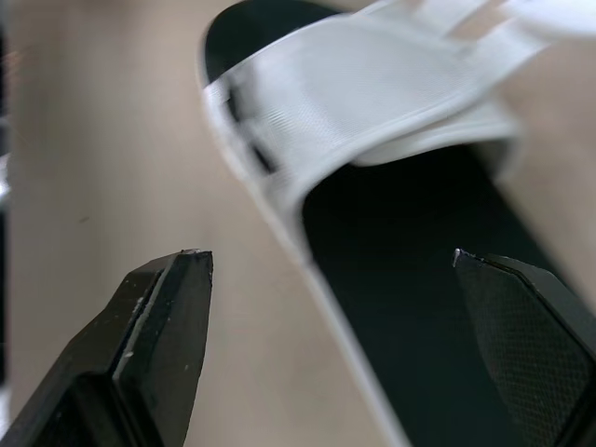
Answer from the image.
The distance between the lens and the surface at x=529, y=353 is 6.9cm.
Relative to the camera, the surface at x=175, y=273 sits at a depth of 7.3cm.
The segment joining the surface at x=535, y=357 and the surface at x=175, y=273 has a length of 7.1cm.
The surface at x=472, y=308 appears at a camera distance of 9.4cm.
